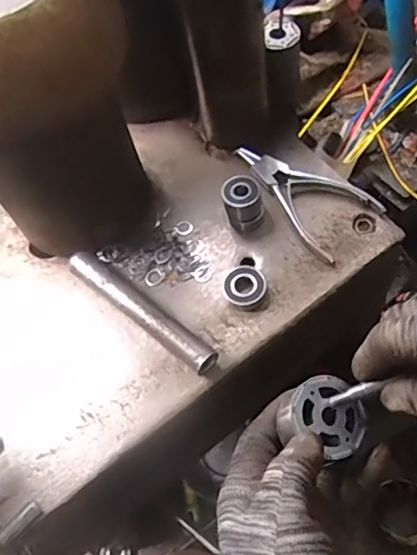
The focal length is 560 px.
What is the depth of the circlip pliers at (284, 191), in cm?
47.5
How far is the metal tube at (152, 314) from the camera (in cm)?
42.2
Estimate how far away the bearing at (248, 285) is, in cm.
43.3
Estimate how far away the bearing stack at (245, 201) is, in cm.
46.2
